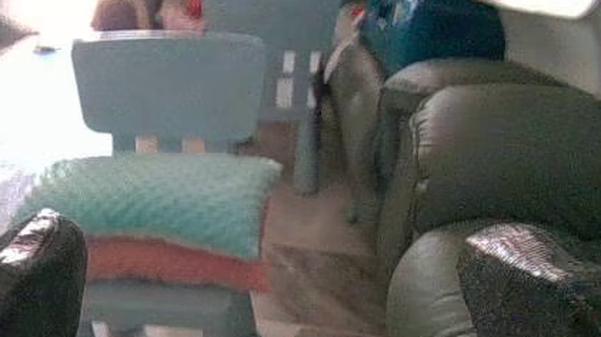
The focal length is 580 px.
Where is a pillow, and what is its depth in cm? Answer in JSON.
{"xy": [192, 200], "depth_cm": 91.5}
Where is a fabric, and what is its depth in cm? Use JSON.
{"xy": [116, 257], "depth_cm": 95.3}
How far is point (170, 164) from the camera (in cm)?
100.8
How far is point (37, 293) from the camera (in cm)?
7.8
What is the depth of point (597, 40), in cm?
84.3
